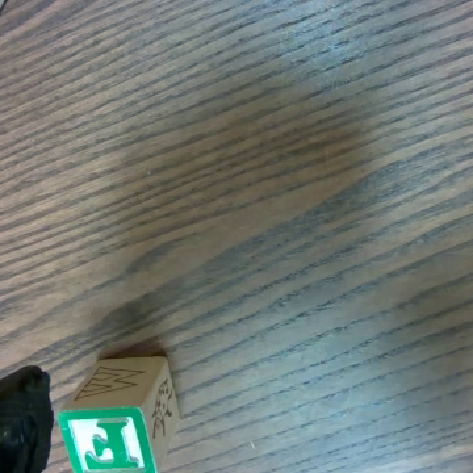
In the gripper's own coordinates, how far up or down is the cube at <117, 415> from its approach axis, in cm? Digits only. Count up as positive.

-4.2

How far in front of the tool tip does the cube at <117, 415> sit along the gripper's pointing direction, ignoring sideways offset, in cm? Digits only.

3.1

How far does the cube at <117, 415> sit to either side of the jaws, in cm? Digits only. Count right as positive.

-5.2

